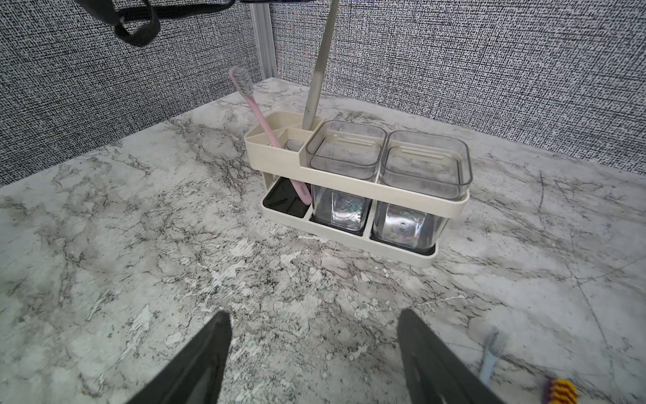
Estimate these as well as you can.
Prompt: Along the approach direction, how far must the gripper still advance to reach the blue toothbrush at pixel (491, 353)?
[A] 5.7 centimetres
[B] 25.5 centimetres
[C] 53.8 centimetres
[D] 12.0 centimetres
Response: [A]

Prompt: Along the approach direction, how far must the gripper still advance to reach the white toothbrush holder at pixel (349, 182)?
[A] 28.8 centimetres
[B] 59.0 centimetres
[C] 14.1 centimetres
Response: [C]

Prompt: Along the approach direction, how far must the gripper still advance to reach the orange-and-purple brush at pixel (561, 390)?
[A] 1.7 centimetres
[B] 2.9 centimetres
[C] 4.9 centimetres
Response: [B]

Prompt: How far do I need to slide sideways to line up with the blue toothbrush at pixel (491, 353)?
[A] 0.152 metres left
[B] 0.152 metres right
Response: [B]

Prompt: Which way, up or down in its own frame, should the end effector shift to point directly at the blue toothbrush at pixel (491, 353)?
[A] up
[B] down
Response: [B]

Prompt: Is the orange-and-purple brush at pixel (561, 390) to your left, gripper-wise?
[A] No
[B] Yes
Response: [A]

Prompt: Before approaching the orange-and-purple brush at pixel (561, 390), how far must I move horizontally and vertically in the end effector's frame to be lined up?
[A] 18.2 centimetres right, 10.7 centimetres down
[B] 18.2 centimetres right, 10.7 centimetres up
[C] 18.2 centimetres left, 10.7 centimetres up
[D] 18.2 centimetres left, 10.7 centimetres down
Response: [A]

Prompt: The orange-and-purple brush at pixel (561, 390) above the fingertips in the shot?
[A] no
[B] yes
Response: [A]

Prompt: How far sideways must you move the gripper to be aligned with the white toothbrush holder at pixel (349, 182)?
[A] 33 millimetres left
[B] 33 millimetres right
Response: [B]

